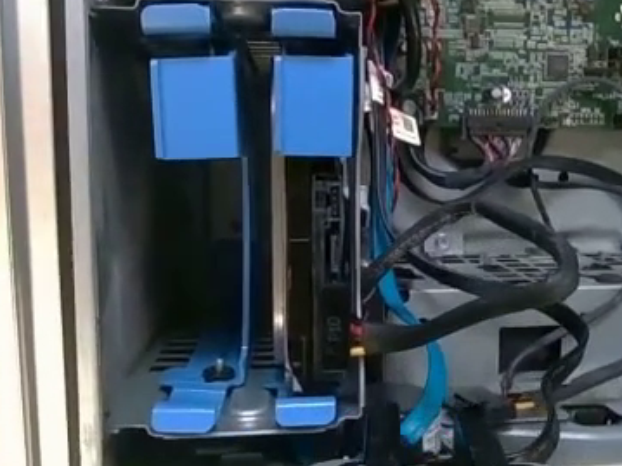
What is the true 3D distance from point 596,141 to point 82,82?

10 inches

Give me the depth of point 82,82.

7 inches

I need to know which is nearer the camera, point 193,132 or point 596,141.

Point 193,132

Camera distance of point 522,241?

14 inches

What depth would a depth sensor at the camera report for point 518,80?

13 inches

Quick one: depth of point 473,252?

13 inches

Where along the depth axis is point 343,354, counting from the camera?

7 inches

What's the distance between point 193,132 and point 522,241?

8 inches

